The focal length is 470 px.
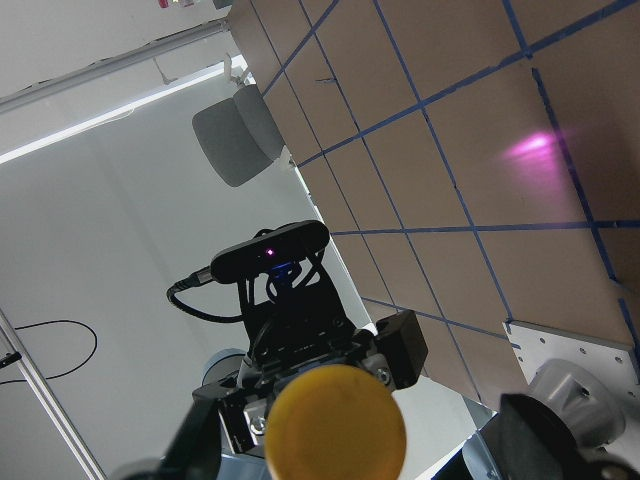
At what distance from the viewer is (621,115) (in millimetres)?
508

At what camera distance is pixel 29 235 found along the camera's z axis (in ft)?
7.505

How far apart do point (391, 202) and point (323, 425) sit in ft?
3.105

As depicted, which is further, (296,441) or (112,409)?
(112,409)

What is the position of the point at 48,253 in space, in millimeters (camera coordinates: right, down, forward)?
(-1364, 67, 2315)

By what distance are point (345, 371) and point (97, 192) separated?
2533 millimetres

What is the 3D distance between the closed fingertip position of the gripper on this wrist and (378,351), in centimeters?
9.1

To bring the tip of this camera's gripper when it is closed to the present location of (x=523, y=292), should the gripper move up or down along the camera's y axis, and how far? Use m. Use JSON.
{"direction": "down", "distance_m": 0.033}

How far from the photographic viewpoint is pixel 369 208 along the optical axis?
1.164m

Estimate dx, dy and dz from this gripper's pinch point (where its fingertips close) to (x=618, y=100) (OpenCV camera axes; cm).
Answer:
(31.0, -20.9, 34.2)

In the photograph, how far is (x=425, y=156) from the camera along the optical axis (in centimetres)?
85.9

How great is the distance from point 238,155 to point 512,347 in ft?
5.569

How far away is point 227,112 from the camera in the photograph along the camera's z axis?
7.583ft

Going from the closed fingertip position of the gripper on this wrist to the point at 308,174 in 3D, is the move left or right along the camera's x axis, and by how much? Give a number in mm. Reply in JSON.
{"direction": "left", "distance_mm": 53}

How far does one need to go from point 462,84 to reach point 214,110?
183.0 cm

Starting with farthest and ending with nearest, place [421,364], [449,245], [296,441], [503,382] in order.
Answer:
[503,382] → [449,245] → [421,364] → [296,441]

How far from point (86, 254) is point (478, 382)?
2.028 meters

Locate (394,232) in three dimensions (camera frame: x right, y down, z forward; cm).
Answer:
(17.4, -1.8, 111.6)

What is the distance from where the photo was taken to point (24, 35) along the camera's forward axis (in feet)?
6.694

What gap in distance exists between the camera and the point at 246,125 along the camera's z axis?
2.278m

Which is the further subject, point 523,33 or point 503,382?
point 503,382

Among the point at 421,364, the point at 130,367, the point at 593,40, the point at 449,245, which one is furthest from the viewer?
the point at 130,367

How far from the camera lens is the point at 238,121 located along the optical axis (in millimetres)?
2302

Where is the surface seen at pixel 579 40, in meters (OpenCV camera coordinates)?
(0.282, -0.219, 0.507)

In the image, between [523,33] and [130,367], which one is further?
[130,367]

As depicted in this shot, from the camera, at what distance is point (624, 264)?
600 millimetres

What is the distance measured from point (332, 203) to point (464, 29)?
0.764 metres
